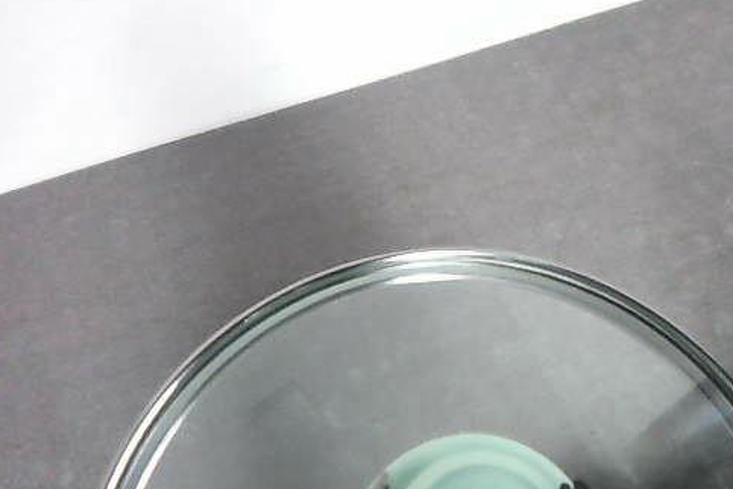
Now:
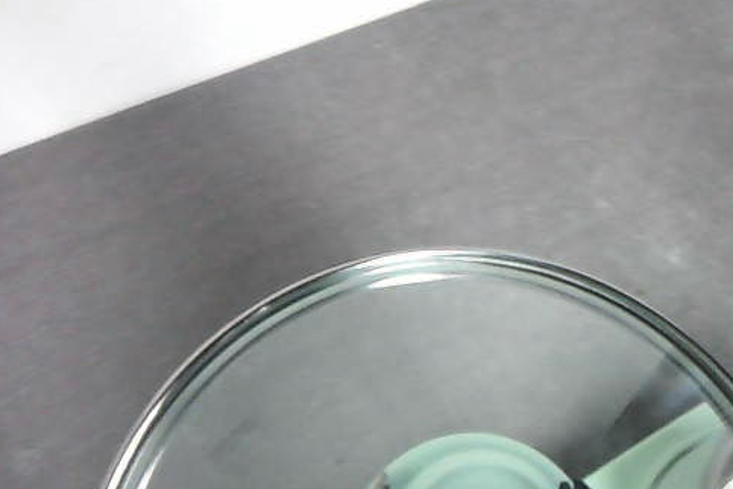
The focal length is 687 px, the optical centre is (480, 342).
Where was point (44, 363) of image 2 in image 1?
[195, 344]
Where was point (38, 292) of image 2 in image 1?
[192, 276]
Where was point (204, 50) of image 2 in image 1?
[357, 59]
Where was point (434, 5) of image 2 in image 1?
[571, 27]
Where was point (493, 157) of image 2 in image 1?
[625, 178]
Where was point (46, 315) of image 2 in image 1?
[198, 298]
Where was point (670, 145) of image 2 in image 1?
out of view
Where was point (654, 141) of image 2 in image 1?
out of view
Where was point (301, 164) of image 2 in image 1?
[439, 173]
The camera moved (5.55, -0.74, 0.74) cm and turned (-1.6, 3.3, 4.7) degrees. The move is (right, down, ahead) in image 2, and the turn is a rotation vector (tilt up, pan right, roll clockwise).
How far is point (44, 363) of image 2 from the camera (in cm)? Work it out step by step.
Same point in image 1: (195, 344)
Lens distortion: small
Without the rotation = (195, 344) rotated by (1.6, -3.3, -4.7) degrees = (148, 350)
Shift in x = 148 − 44 = 104 px
Pixels from centre = 148 − 480 = -332 px
Depth = (focal length × move right − pixels from centre × move ahead) / shift = (687 × 5.55 − (-332) × 0.74) / 104 = (3812.85 − (-245.68)) / 104 = 4058.53 / 104 = 39.0 cm
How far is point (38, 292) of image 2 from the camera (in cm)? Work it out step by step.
Same point in image 1: (192, 276)
Lens distortion: small
Without the rotation = (192, 276) rotated by (1.6, -3.3, -4.7) degrees = (138, 281)
Shift in x = 138 − 38 = 100 px
Pixels from centre = 138 − 480 = -342 px
Depth = (focal length × move right − pixels from centre × move ahead) / shift = (687 × 5.55 − (-342) × 0.74) / 100 = (3812.85 − (-253.08)) / 100 = 4065.93 / 100 = 40.7 cm
